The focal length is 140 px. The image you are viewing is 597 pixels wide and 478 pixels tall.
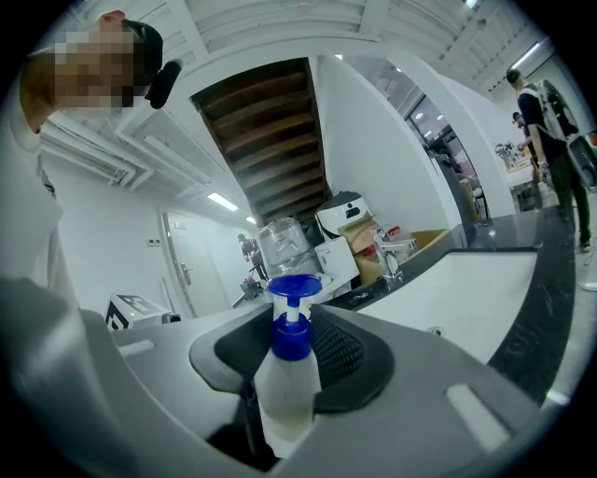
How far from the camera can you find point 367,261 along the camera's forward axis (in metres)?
0.898

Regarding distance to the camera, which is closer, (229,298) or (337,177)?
(337,177)

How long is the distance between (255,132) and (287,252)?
4.732 ft

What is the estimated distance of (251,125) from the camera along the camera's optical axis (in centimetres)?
133.5

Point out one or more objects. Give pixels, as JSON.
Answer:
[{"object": "soap dispenser", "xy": [284, 402]}]

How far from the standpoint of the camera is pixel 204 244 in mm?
2479

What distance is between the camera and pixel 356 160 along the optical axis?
130.0 centimetres

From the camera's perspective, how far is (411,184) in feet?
2.684

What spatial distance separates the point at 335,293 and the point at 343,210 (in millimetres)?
778

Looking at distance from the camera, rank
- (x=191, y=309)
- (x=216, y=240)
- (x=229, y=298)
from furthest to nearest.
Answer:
1. (x=216, y=240)
2. (x=229, y=298)
3. (x=191, y=309)

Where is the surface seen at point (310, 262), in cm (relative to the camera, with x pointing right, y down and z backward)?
(13.7, 26.9, -140.8)

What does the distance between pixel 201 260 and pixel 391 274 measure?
2712 mm

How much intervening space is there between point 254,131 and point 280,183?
83.1 cm

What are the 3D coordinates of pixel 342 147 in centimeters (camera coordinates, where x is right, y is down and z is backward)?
(53.0, -102.5, -142.0)

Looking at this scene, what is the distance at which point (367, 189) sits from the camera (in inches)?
52.73

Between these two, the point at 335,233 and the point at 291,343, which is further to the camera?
the point at 335,233

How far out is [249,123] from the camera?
1303mm

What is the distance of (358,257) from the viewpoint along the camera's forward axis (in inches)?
41.16
